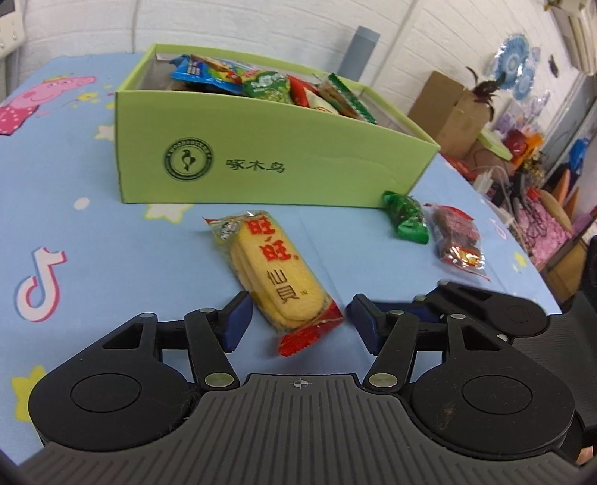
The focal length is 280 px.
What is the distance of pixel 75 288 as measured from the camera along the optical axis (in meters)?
0.125

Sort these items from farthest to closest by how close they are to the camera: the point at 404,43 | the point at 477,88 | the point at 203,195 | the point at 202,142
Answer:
the point at 477,88 > the point at 404,43 > the point at 203,195 > the point at 202,142

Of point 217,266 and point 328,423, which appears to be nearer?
point 328,423

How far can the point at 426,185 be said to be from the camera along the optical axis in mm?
407

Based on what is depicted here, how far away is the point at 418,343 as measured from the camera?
0.305 feet

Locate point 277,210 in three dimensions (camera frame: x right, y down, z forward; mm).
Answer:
(-23, -21, 238)

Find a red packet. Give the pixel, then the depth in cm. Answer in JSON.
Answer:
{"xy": [457, 237], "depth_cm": 28.5}

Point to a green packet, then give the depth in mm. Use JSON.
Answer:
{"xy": [407, 216], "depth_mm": 270}

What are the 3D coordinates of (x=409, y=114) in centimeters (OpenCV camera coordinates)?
(37.6, -43.2, 88.9)

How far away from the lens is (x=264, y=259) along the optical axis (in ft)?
0.527

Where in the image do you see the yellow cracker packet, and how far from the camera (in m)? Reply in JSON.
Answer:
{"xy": [274, 274], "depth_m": 0.155}

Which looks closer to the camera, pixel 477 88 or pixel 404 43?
pixel 404 43

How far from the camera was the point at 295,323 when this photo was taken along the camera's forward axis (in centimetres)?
14.8

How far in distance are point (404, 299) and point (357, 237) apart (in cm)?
7.1

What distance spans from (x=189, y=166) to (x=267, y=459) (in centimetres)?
18.4

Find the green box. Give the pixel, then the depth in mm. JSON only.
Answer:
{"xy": [261, 164], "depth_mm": 203}

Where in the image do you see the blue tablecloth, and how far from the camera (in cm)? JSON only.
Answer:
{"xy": [112, 261], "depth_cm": 14.9}

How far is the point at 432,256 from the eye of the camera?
28.1cm

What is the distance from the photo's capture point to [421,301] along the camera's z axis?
171 mm

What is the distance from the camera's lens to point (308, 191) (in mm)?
243

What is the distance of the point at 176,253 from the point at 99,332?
0.076 metres

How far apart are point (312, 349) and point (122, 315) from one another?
0.117m
